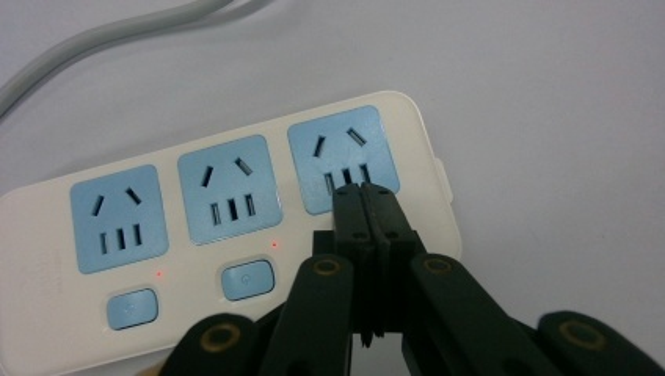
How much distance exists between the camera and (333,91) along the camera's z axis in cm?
15.9

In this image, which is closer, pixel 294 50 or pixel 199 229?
pixel 199 229

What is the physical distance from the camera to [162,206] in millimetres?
123

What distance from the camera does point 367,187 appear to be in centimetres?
11.6

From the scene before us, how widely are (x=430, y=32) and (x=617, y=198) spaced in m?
0.11

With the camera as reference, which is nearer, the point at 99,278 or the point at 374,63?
the point at 99,278

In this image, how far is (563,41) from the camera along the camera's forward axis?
15.6 centimetres

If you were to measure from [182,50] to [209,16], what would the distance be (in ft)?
0.07

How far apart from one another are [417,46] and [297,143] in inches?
3.22

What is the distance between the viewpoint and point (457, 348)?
0.170ft

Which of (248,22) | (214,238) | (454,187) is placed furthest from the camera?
(248,22)

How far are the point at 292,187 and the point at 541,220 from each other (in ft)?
0.35

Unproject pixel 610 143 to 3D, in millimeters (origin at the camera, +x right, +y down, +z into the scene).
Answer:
(121, -20, 147)

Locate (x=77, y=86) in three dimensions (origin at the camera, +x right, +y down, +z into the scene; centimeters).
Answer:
(-12.7, -5.1, 16.8)

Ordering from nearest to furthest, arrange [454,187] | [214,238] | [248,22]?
[214,238] → [454,187] → [248,22]

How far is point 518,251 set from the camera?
14.1 cm

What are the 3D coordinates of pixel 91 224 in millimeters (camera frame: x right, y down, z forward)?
(-88, 13, 123)

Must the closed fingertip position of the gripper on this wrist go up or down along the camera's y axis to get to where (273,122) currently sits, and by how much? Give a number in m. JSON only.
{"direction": "up", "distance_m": 0.032}

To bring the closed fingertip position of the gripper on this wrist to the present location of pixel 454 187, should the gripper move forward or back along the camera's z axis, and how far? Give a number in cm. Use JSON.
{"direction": "forward", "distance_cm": 3.4}

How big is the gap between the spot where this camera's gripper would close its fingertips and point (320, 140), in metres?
0.03

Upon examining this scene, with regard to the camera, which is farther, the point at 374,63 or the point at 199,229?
the point at 374,63

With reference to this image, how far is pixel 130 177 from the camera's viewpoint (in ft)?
0.41

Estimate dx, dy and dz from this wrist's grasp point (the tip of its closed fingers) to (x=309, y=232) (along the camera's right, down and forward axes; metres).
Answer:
(-0.017, 0.008, 0.004)

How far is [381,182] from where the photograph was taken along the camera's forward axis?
11.9 cm

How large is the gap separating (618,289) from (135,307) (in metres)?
0.18

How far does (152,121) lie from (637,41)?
0.746 feet

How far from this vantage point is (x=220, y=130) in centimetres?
15.9
